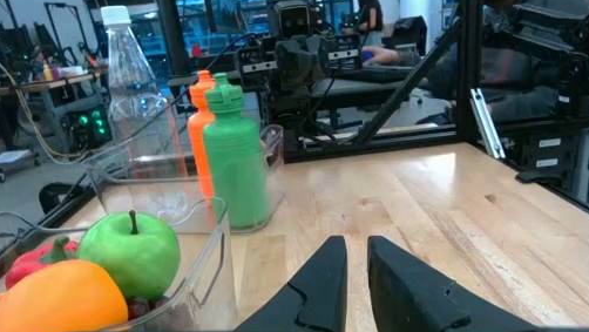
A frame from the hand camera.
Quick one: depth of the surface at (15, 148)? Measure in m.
4.418 m

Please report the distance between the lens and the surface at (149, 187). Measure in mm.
542 mm

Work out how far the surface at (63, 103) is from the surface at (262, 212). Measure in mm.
4933 mm

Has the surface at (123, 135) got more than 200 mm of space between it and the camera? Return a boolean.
true

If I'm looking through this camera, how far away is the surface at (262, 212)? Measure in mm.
530 mm

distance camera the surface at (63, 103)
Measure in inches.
182.0 in

